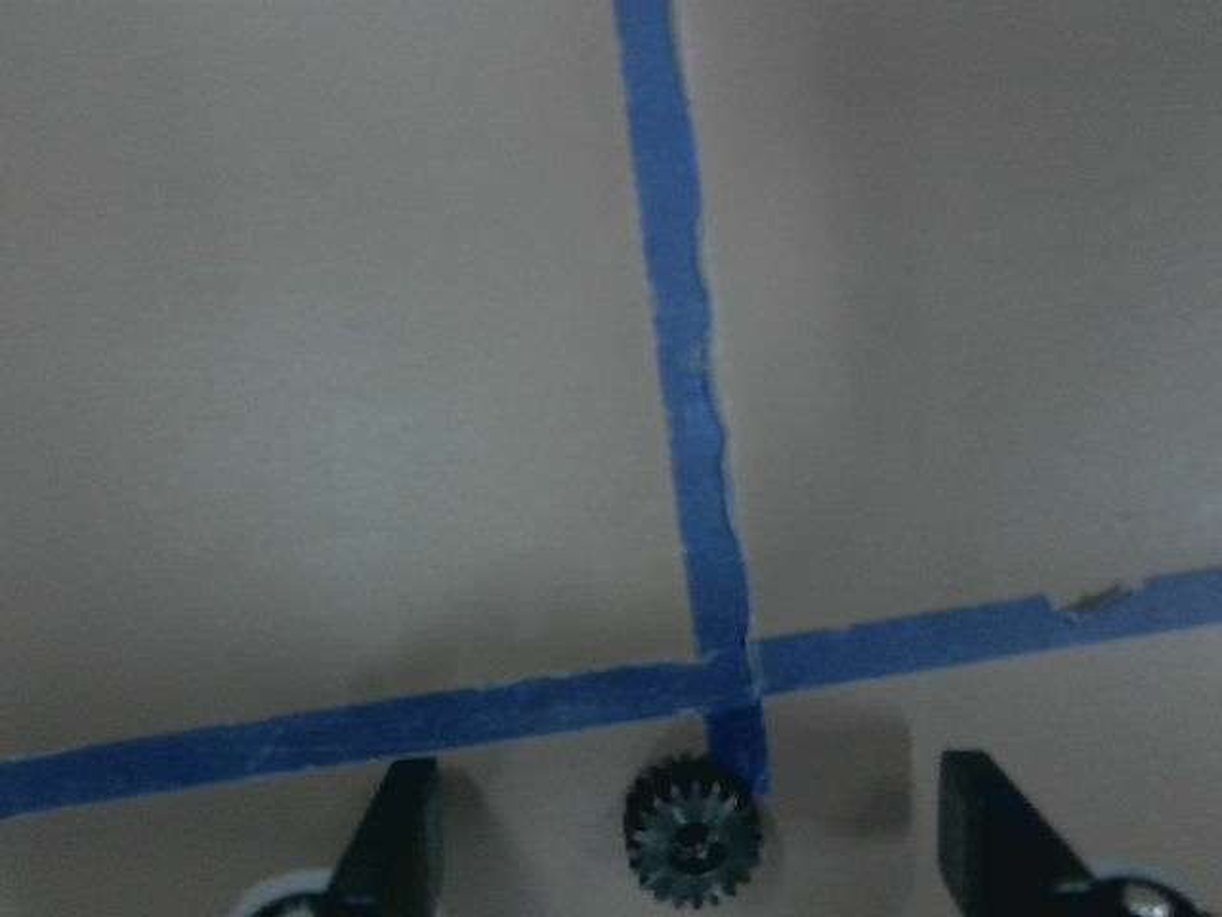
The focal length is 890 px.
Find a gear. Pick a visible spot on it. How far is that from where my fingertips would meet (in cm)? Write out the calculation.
Where the fingertips would meet: pixel (684, 779), depth: about 16.0 cm
Gear: pixel (694, 835), depth: about 14.5 cm
Ahead = object depth - fingertip depth = 14.5 - 16.0 = -1.5 cm
Right of the fingertips: about 0.0 cm
Down from the fingertips: about 0.4 cm
Total distance = sqrt(ahead^2 + right^2 + down^2) = sqrt((-1.5)^2 + 0.0^2 + 0.4^2) = 1.6 cm
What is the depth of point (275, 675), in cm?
14.5
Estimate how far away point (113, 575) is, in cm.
14.2
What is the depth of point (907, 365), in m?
0.14
